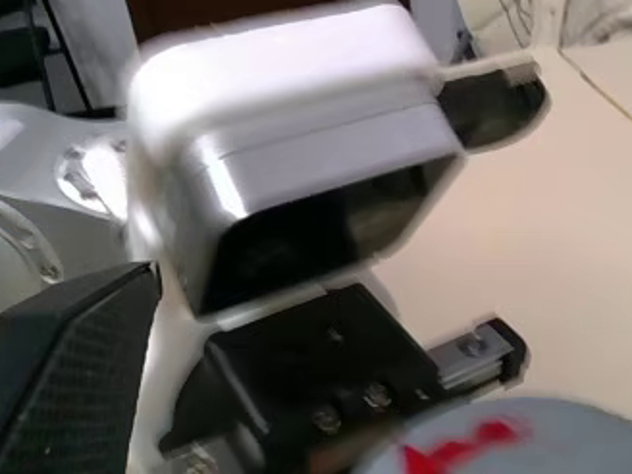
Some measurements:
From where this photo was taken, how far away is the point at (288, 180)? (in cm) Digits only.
10.5

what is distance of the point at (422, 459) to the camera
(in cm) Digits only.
8.3

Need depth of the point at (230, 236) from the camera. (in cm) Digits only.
10.7

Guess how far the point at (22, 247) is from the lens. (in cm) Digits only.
19.7

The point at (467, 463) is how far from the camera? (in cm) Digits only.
8.3

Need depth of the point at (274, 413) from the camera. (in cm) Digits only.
13.4

